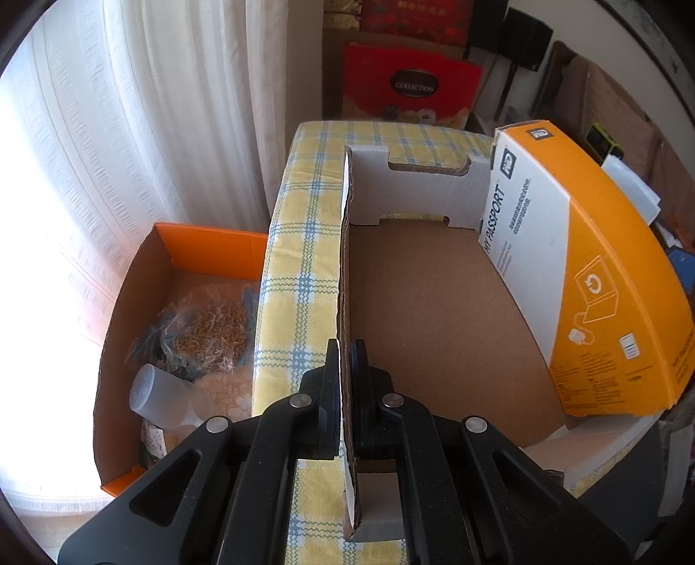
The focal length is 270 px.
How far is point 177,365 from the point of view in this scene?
234mm

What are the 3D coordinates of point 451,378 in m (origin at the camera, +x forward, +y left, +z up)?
(0.135, -0.059, -0.054)

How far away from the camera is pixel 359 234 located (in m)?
0.182

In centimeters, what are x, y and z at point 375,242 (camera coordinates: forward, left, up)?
(17.9, -2.0, 2.6)

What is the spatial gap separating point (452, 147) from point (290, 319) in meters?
0.258

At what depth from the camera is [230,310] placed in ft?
0.963

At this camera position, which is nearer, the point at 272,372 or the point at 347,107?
the point at 272,372

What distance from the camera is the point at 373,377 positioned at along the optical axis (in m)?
0.091

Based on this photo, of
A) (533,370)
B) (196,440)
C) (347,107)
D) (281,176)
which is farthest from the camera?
(347,107)

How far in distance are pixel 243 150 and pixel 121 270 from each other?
22.7cm

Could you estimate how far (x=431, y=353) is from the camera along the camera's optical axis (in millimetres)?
142

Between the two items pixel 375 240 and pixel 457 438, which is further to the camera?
pixel 375 240

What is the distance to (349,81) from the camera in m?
0.469

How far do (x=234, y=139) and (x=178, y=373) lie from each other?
0.289 meters

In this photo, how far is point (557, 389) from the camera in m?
0.123

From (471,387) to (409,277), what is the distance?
0.078 metres

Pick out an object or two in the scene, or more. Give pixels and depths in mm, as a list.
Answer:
- orange box (209, 257): 286 mm

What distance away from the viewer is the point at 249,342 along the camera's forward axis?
27.8cm
